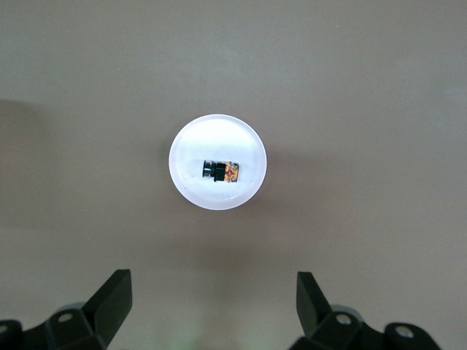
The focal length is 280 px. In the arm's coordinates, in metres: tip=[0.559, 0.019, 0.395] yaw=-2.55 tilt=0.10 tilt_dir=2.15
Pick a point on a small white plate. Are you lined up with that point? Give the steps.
Small white plate: at (217, 138)
Going straight down, the gripper lands at: (227, 164)
Error right in the image ≈ -0.019 m
Error up in the image ≈ 0.047 m
Image right, in the arm's axes = (cos(yaw), sin(yaw)) = (cos(-2.55), sin(-2.55)) = (-0.830, -0.558)
Image up, in the arm's axes = (-sin(yaw), cos(yaw)) = (0.558, -0.830)
Move = error right · image right + error up · image up = -0.019 · (-0.830, -0.558) + 0.047 · (0.558, -0.830) = (0.042, -0.028) m
Target = tip + move = (0.559, 0.019) + (0.042, -0.028) = (0.601, -0.009) m
Length of the move = √(0.042² + (-0.028)²) = 0.050 m
Lined up (within 0.02 m)? 0.050 ≥ 0.02, so no
